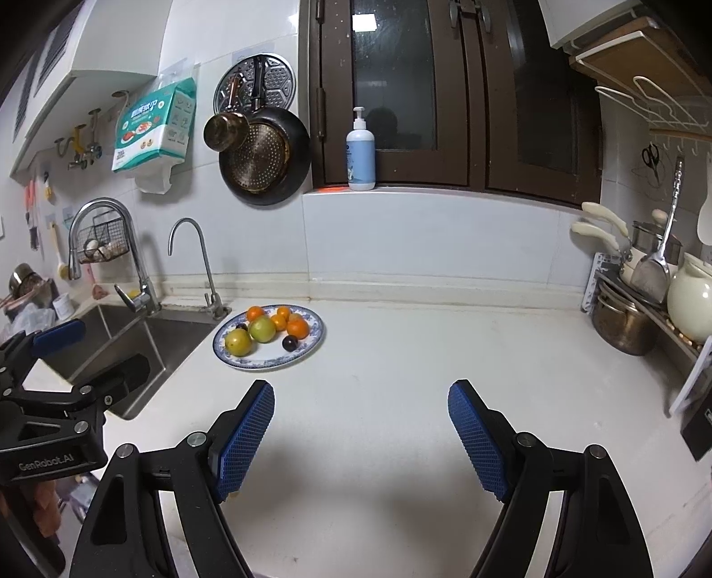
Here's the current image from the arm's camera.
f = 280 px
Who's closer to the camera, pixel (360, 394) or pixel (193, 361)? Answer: Pixel (360, 394) is closer to the camera.
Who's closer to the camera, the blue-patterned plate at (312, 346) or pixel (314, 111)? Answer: The blue-patterned plate at (312, 346) is closer to the camera.
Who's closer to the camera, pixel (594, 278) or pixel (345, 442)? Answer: Pixel (345, 442) is closer to the camera.
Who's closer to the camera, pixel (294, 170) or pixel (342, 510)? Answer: Pixel (342, 510) is closer to the camera.
